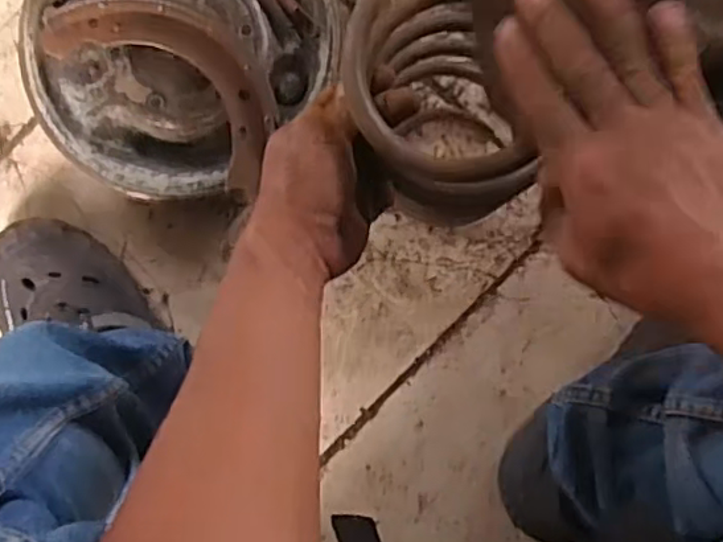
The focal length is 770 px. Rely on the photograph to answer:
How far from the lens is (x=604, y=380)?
544mm

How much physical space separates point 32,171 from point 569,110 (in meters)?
0.53

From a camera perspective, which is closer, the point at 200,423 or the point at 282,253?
the point at 200,423

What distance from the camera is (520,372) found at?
67.3cm

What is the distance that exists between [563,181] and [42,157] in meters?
0.53

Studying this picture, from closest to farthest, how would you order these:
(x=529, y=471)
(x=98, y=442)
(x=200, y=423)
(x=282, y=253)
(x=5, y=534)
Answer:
(x=5, y=534) < (x=200, y=423) < (x=282, y=253) < (x=98, y=442) < (x=529, y=471)

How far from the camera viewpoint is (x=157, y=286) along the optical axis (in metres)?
0.70

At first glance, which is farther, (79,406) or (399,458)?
(399,458)

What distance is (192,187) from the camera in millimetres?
646

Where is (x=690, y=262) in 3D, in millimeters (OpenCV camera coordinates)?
(134, -4, 326)

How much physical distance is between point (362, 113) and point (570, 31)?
105 millimetres

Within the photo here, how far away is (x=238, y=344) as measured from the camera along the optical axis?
362 mm

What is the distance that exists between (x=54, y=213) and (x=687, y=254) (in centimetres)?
56.1

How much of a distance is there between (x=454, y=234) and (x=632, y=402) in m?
0.21

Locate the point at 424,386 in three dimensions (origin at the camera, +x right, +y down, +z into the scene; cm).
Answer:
(5.4, 10.0, 67.6)

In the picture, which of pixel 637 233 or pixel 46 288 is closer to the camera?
pixel 637 233

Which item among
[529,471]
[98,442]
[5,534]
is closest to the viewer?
[5,534]

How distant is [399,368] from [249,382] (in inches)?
13.33

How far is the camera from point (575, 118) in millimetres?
350

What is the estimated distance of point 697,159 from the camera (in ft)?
1.11

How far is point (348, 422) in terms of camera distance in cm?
67.6

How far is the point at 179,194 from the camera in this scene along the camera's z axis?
646 millimetres

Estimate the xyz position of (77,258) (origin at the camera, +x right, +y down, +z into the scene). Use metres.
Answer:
(-0.244, -0.011, 0.644)
